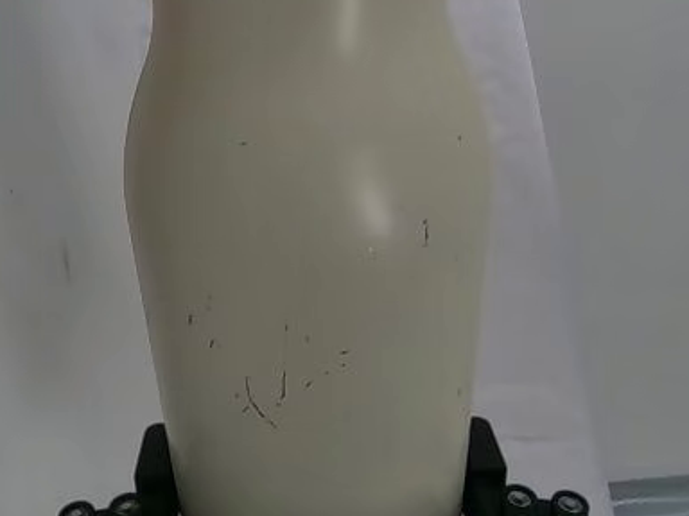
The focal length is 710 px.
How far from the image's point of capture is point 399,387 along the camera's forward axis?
0.409ft

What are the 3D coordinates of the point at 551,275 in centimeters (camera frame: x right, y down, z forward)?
(15.8, 1.2, 55.5)

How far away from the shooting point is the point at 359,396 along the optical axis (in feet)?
0.405

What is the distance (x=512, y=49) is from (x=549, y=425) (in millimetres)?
296

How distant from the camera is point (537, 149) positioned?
1.865 feet

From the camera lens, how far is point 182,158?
104mm

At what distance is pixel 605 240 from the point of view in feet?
2.326

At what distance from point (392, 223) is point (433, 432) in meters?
0.050

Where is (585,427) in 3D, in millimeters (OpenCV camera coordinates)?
(177, 124, 542)

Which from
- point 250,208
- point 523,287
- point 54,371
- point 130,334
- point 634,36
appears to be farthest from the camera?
point 634,36

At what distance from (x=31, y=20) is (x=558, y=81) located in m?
0.499

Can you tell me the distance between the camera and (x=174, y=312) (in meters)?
0.119

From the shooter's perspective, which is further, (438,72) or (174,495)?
(174,495)

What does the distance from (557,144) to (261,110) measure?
0.627m

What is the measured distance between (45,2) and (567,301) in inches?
16.46

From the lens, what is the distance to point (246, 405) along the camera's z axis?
0.125m

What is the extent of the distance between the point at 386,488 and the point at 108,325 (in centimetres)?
27.5

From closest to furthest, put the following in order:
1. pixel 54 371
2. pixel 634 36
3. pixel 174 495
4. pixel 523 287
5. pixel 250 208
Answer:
pixel 250 208 < pixel 174 495 < pixel 54 371 < pixel 523 287 < pixel 634 36

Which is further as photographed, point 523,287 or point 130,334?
point 523,287

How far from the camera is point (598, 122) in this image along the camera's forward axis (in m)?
0.682

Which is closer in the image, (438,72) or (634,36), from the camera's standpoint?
(438,72)

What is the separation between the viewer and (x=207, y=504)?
5.64 inches

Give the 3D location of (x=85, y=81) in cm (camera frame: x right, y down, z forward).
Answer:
(-14.6, -9.9, 38.2)
